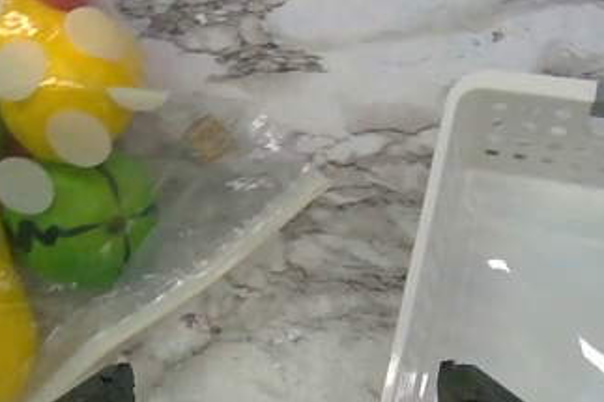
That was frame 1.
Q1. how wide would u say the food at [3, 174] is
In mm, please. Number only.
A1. 74

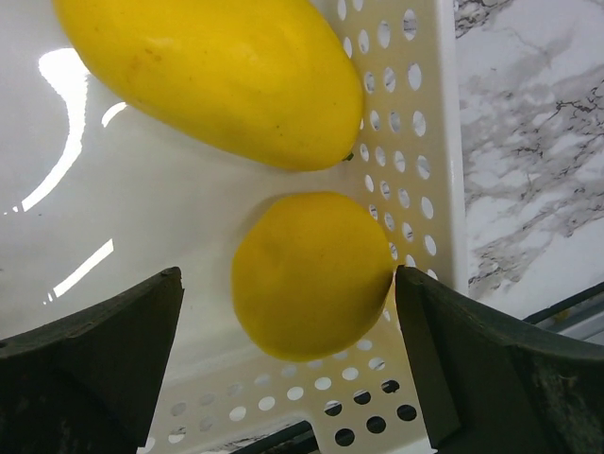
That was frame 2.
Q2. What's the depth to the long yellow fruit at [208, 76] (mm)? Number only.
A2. 117

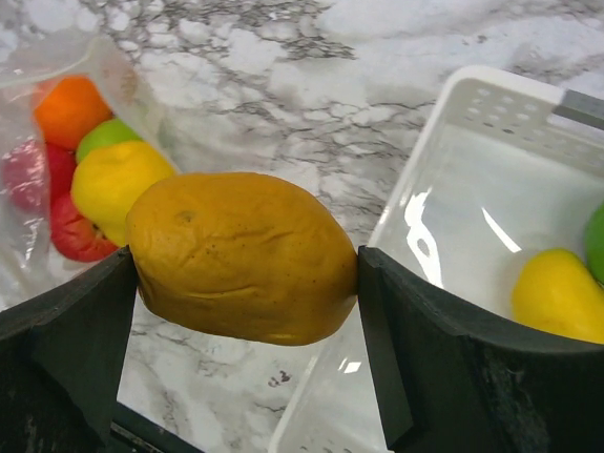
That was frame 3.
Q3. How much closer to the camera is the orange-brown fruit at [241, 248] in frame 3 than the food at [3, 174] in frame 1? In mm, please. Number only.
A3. 220

